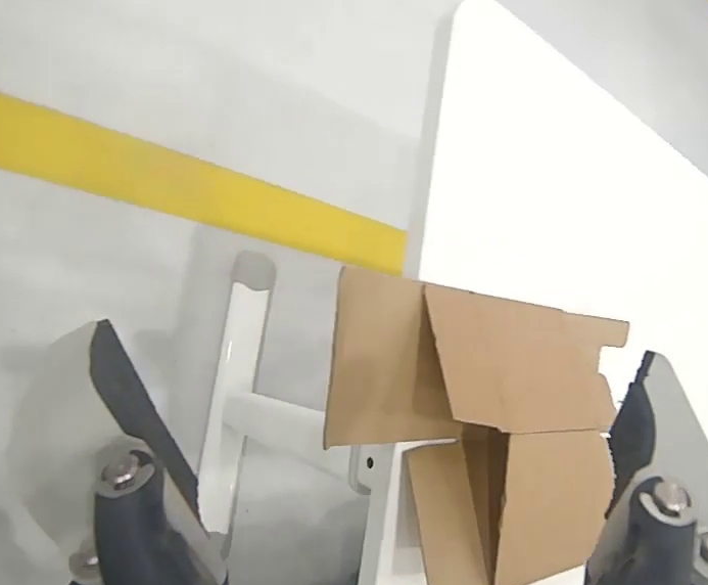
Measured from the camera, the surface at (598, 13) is 57.1 in away.
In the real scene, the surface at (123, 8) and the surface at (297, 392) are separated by 25.8 in, point to point.
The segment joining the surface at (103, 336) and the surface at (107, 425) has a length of 1.0 in.
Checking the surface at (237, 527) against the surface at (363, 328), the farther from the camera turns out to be the surface at (237, 527).
